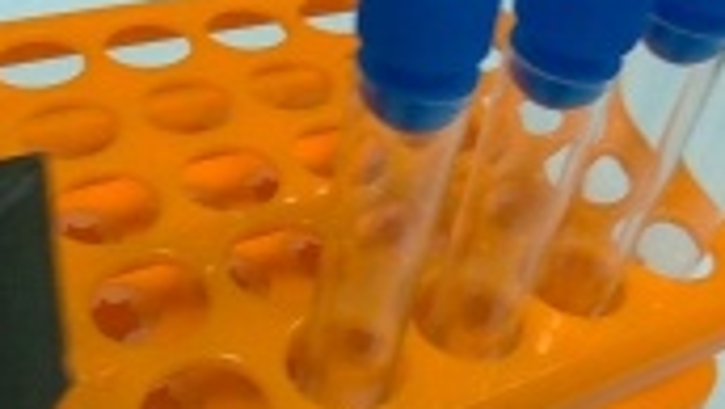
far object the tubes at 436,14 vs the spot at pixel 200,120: spot at pixel 200,120
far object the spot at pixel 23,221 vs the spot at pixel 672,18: spot at pixel 672,18
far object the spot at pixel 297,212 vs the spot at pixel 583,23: spot at pixel 297,212
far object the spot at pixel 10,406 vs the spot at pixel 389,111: spot at pixel 389,111
